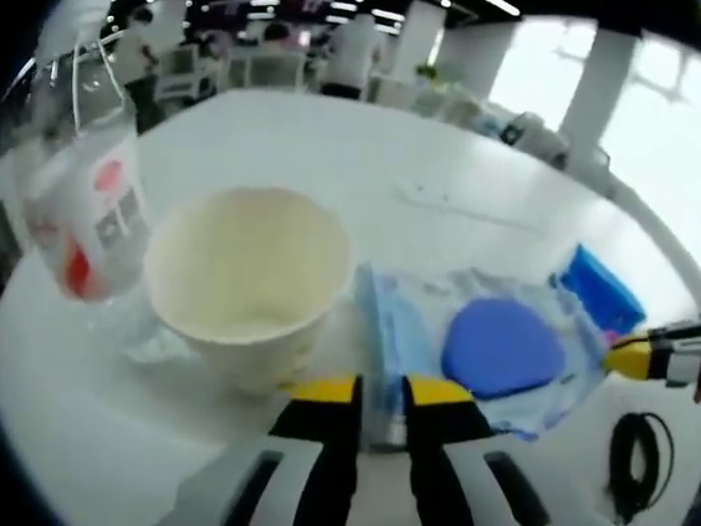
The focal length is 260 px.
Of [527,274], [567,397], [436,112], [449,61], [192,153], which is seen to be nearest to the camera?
[567,397]

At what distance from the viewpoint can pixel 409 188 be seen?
311mm

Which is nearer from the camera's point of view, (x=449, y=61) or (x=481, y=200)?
(x=481, y=200)

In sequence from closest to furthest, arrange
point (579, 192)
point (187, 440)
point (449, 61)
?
point (187, 440) < point (579, 192) < point (449, 61)

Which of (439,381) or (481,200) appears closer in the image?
(439,381)

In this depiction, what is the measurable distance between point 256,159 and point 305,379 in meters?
0.274

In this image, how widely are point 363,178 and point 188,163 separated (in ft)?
0.753

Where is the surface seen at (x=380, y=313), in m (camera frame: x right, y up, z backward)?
(0.017, -0.029, -0.149)

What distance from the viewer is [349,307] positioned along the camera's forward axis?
171 millimetres

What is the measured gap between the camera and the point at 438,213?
0.923 feet

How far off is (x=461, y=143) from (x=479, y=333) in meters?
0.587

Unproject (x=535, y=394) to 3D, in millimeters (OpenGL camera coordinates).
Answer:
(121, -89, -128)

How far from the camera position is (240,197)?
4.18 inches

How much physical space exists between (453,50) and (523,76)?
7.241 feet

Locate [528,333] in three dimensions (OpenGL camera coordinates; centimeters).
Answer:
(13.2, -5.3, -15.9)

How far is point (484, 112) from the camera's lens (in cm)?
225.2

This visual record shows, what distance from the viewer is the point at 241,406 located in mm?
113

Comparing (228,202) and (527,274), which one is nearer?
(228,202)

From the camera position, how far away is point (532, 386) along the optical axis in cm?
13.0

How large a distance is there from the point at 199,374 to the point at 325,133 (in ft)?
1.335

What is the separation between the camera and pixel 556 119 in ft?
6.719

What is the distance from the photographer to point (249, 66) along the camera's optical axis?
4.598 ft

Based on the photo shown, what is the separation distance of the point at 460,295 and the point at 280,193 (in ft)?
0.463
